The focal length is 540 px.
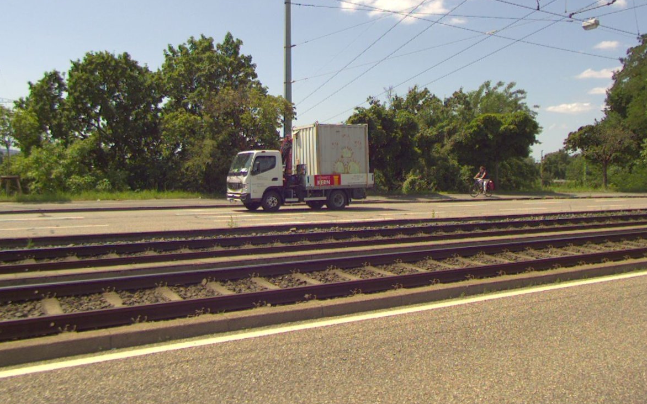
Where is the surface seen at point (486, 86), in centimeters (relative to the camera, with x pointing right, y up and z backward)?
(1669, 1147, -5626)

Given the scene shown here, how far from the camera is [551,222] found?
46.9 feet

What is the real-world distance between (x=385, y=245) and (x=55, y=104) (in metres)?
24.3

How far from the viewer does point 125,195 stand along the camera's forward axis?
76.0 feet

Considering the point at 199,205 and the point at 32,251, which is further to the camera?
the point at 199,205

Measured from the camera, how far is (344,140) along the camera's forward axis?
21169 mm

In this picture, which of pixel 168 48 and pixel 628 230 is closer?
pixel 628 230

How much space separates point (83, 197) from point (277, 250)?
15505mm

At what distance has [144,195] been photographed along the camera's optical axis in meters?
23.2

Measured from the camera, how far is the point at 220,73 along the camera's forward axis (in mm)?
33317

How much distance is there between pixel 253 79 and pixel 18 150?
13.6 meters

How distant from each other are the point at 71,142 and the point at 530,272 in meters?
22.6

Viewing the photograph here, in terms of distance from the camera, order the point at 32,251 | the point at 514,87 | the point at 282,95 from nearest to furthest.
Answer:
the point at 32,251
the point at 282,95
the point at 514,87

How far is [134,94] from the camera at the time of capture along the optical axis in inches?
1050

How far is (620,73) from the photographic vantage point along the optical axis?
6003 cm

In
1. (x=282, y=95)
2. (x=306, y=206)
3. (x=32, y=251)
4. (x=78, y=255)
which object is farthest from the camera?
(x=282, y=95)

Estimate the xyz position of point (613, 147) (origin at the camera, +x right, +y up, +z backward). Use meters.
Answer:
(21.12, 3.93, -41.01)

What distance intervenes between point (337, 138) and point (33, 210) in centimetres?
1104

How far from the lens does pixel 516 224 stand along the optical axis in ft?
44.2

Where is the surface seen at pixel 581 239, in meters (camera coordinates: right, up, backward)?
(5.46, -0.76, -12.03)

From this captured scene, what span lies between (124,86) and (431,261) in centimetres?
2282

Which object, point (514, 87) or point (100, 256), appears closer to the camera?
point (100, 256)

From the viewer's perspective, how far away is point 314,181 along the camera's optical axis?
20.7 metres
